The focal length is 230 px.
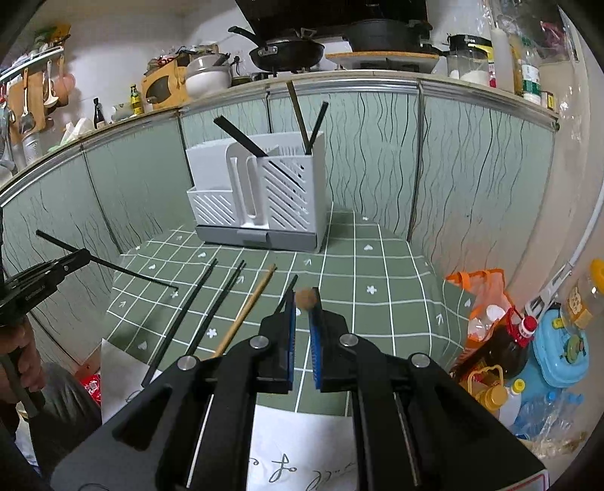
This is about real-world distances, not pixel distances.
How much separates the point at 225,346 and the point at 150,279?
217 millimetres

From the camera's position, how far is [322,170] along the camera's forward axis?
35.6 cm

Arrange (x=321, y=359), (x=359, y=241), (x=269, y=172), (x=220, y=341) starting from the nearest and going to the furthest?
(x=321, y=359)
(x=220, y=341)
(x=269, y=172)
(x=359, y=241)

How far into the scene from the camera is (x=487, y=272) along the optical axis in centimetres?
50.5

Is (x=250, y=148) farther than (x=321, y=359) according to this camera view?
Yes

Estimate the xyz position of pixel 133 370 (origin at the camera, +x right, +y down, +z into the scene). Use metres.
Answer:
(-0.215, 0.167, 0.207)

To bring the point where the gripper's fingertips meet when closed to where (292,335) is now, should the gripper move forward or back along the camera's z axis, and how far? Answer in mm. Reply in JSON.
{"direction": "back", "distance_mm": 40}

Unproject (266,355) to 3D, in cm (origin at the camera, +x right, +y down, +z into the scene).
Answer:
(-1.2, 4.1, 7.6)

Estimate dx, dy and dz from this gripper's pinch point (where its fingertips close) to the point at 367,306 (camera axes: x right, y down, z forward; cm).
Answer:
(8.7, 4.8, 15.3)

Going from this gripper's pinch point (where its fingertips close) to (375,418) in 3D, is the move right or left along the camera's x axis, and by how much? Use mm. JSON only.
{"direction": "right", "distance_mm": 19}

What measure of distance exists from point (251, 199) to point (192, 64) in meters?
0.79

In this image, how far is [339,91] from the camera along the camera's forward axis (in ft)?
1.74

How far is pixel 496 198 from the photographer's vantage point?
0.47 m

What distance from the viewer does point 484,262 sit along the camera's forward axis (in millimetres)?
577

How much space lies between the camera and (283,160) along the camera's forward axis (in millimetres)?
304

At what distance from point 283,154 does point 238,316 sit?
0.888ft

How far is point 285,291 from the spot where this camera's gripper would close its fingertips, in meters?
0.18

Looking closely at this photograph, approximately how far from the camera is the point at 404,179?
589mm

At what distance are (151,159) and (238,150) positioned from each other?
64.7cm

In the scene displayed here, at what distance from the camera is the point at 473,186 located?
1.601 ft

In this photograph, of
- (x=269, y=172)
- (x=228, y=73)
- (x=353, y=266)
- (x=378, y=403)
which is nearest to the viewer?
(x=378, y=403)

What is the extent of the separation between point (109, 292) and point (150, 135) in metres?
0.63

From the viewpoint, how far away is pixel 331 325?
3.69 inches

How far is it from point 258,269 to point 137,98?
4.602 ft

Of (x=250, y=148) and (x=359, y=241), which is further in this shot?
(x=359, y=241)

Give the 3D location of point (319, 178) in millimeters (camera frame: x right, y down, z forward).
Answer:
(29, -93, 337)
